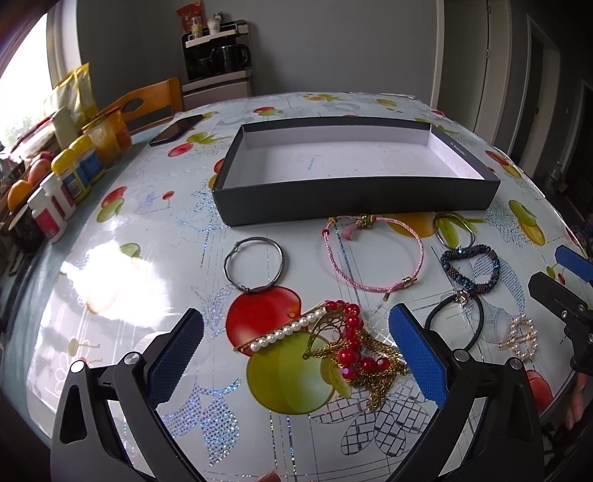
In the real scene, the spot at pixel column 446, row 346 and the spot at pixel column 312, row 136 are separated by 30.3 cm, point to point.
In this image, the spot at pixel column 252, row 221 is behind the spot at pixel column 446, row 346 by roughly 13.0 cm.
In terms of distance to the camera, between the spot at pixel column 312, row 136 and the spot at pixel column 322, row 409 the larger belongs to the spot at pixel column 312, row 136.
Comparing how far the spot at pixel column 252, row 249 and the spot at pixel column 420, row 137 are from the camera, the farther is the spot at pixel column 420, row 137.
